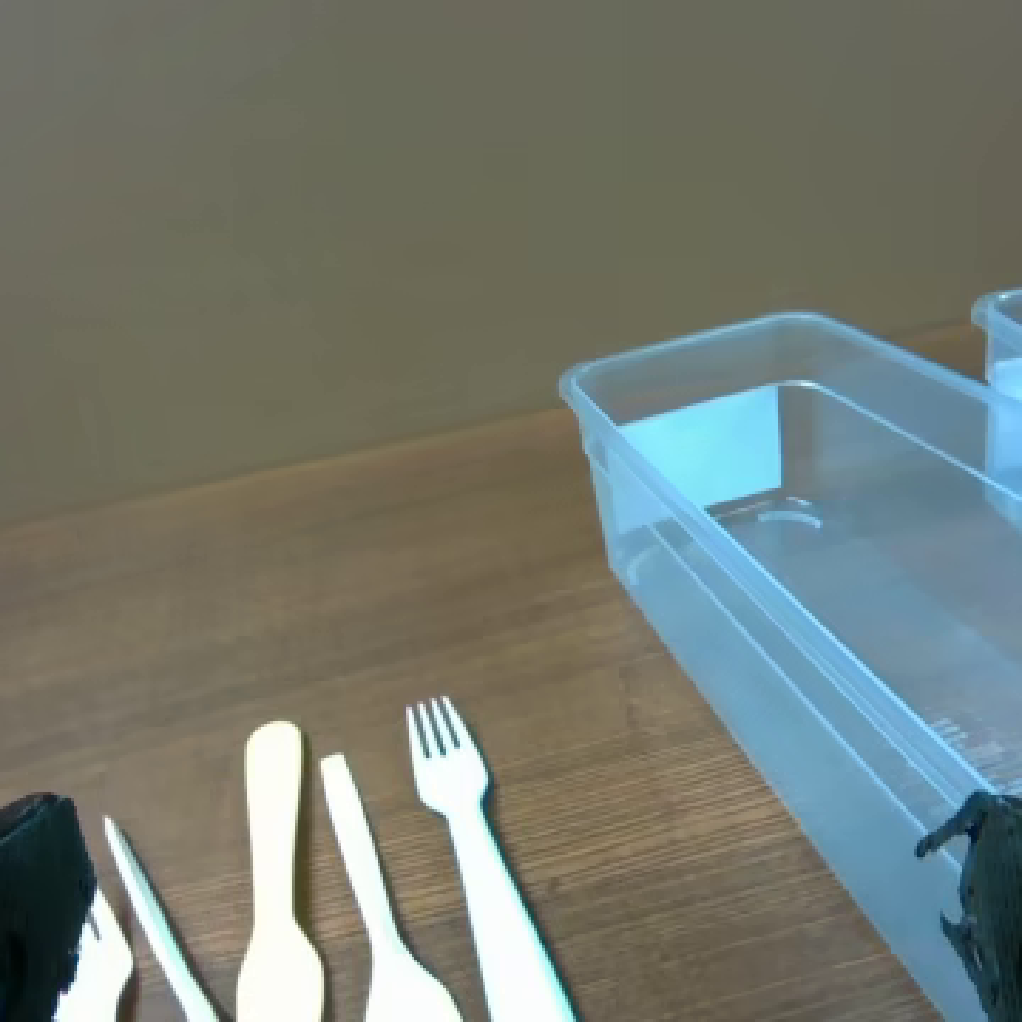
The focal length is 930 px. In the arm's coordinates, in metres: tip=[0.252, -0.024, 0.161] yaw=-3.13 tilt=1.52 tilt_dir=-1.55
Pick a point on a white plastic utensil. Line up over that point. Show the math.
White plastic utensil: at (404, 977)
Going straight down, the gripper lands: below the picture
Error right in the picture ≈ -0.065 m
Error up in the picture ≈ 0.108 m
Picture right, in the arm's axes = (cos(yaw), sin(yaw)) = (cos(-3.13), sin(-3.13)) = (-1.000, -0.012)
Picture up, in the arm's axes = (-sin(yaw), cos(yaw)) = (0.012, -1.000)
Move = error right · picture right + error up · picture up = -0.065 · (-1.000, -0.012) + 0.108 · (0.012, -1.000) = (0.066, -0.107) m
Goal = tip + move = (0.252, -0.024) + (0.066, -0.107) = (0.318, -0.131) m
Length of the move = √(0.066² + (-0.107)²) = 0.126 m
Lined up before moving (within 0.02 m)? 0.126 ≥ 0.02, so no
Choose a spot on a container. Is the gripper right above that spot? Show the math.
Container: at (898, 549)
Going straight down, the gripper lands: below the picture
Error right in the picture ≈ 0.145 m
Error up in the picture ≈ 0.295 m
Picture right, in the arm's axes = (cos(yaw), sin(yaw)) = (cos(-3.13), sin(-3.13)) = (-1.000, -0.012)
Picture up, in the arm's axes = (-sin(yaw), cos(yaw)) = (0.012, -1.000)
Move = error right · picture right + error up · picture up = 0.145 · (-1.000, -0.012) + 0.295 · (0.012, -1.000) = (-0.141, -0.297) m
Goal = tip + move = (0.252, -0.024) + (-0.141, -0.297) = (0.111, -0.321) m
Length of the move = √((-0.141)² + (-0.297)²) = 0.329 m
Lined up (within 0.02 m)? 0.329 ≥ 0.02, so no
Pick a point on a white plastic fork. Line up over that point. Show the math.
White plastic fork: at (449, 762)
Going straight down, the gripper lands: below the picture
Error right in the picture ≈ -0.058 m
Error up in the picture ≈ 0.198 m
Picture right, in the arm's axes = (cos(yaw), sin(yaw)) = (cos(-3.13), sin(-3.13)) = (-1.000, -0.012)
Picture up, in the arm's axes = (-sin(yaw), cos(yaw)) = (0.012, -1.000)
Move = error right · picture right + error up · picture up = -0.058 · (-1.000, -0.012) + 0.198 · (0.012, -1.000) = (0.060, -0.197) m
Goal = tip + move = (0.252, -0.024) + (0.060, -0.197) = (0.312, -0.221) m
Length of the move = √(0.060² + (-0.197)²) = 0.206 m
Lined up before moving (within 0.02 m)? 0.206 ≥ 0.02, so no
